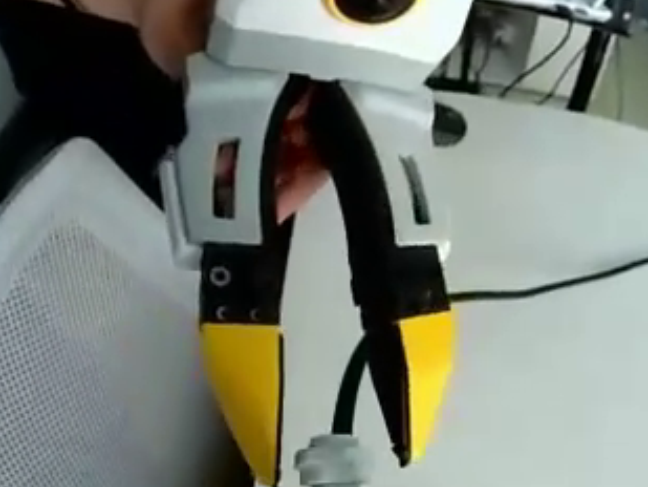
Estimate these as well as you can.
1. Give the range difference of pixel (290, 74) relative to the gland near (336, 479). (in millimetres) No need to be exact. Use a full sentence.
The depth of pixel (290, 74) exceeds that of the gland near (336, 479) by 33 millimetres.
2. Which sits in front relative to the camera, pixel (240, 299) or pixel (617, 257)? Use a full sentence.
Pixel (240, 299) and pixel (617, 257) differ in depth, and the closer of them is pixel (240, 299).
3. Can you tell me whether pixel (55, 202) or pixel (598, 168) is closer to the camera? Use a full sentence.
Between pixel (55, 202) and pixel (598, 168), the lens is nearest to pixel (55, 202).
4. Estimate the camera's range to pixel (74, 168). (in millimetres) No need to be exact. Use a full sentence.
Pixel (74, 168) is at a depth of 241 millimetres.
